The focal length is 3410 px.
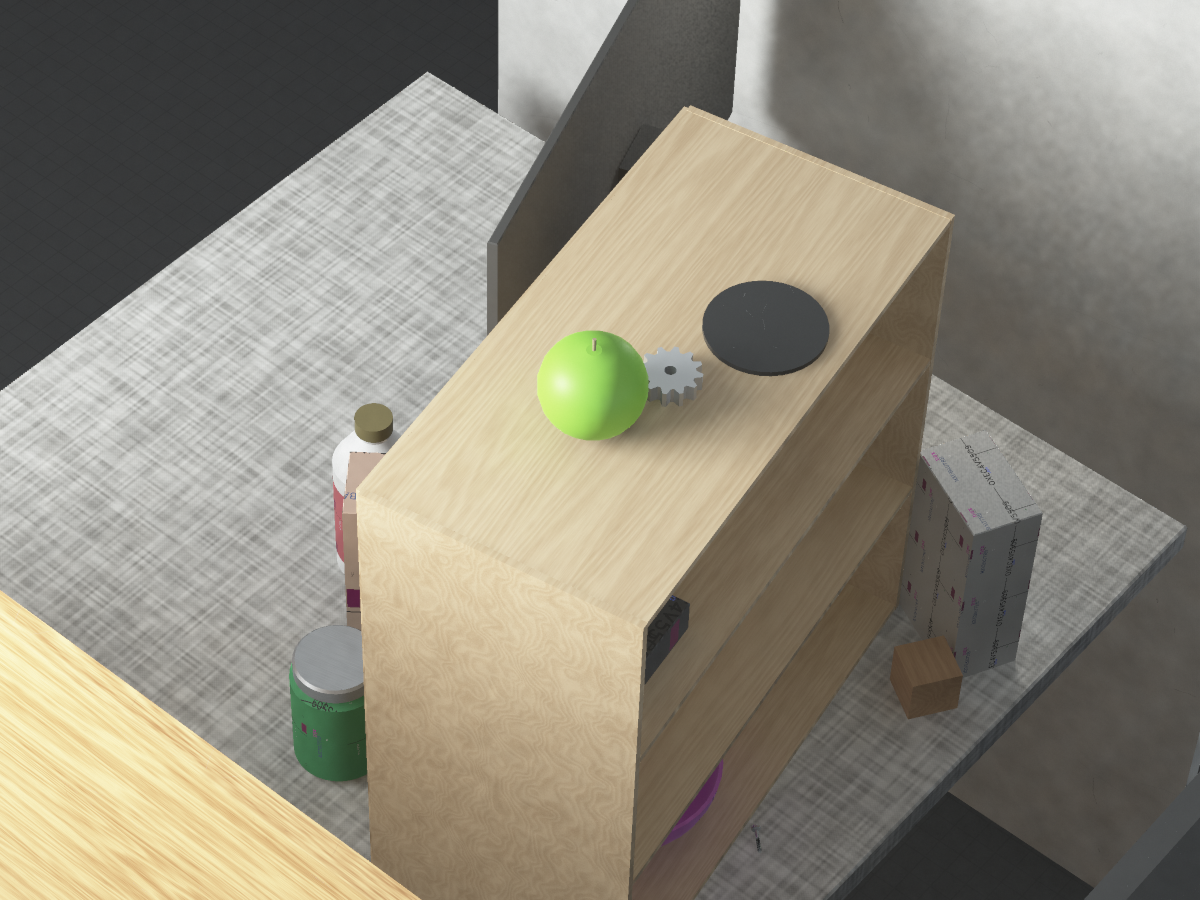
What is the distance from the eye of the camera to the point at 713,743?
2463mm

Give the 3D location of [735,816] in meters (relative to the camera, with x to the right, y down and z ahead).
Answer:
(0.103, 0.279, 2.597)

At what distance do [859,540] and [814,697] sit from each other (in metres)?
0.15

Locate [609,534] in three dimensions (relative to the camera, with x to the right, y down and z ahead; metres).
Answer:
(0.006, 0.055, 2.215)

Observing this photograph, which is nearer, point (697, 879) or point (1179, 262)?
point (697, 879)

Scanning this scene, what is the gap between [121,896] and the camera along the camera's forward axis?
2195mm

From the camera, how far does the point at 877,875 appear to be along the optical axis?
3418 mm

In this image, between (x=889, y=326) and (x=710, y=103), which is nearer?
(x=889, y=326)

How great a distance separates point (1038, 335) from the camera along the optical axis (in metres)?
2.98

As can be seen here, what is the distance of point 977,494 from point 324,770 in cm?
53.9

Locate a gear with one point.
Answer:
(672, 376)

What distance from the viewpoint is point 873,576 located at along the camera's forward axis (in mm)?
2730

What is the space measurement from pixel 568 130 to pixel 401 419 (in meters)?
0.45

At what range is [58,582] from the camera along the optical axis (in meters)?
2.74

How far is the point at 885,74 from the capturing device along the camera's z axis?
291.3cm

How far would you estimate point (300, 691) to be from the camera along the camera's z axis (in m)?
2.55

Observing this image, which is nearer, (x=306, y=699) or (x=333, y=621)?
(x=306, y=699)

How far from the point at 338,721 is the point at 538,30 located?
89.4 centimetres

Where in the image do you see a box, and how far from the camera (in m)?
[970,552], 2.577 m
